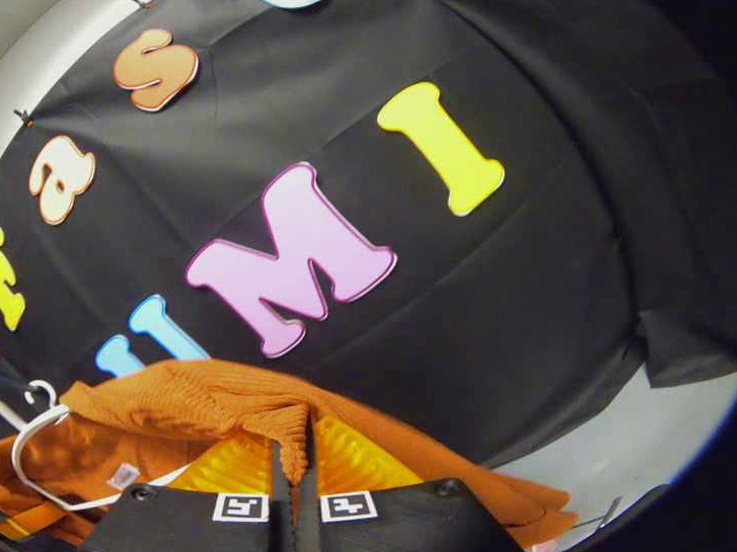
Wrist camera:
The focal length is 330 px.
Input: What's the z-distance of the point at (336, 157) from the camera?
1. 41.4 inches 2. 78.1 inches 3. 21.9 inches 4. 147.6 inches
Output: 3.
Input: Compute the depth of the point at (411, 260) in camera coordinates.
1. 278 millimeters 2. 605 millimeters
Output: 2.
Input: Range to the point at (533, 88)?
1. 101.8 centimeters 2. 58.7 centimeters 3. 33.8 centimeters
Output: 2.
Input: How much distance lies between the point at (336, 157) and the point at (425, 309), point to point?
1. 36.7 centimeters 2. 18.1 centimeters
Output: 1.
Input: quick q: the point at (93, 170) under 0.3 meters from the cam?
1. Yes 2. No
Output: 2.
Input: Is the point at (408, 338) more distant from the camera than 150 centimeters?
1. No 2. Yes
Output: 1.
